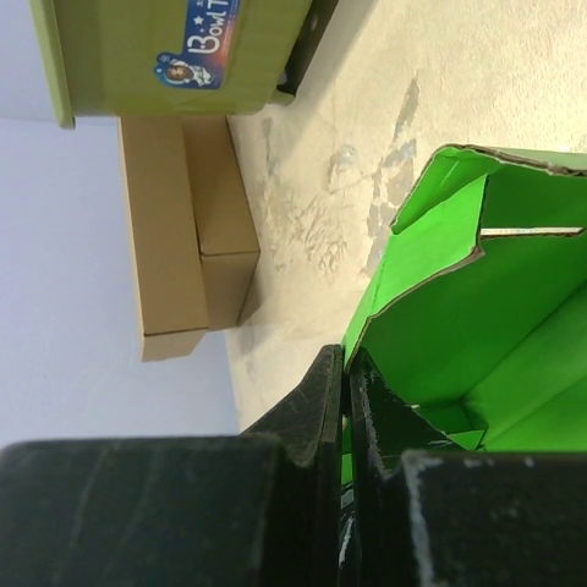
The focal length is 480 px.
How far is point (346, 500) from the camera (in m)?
0.10
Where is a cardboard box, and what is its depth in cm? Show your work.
Position in the image: (193, 241)
Edge pixels: (131, 240), (253, 227)
Apparent size = sqrt((253 - 131)**2 + (240 - 227)**2) = 123 px
Physical size ~ 12.3 cm
Depth = focal length * physical size / apparent size = 480 * 12.3 / 123 = 48.0 cm
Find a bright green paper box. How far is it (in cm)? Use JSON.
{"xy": [536, 308], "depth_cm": 16.2}
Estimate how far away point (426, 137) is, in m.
0.23
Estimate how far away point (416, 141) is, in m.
0.24
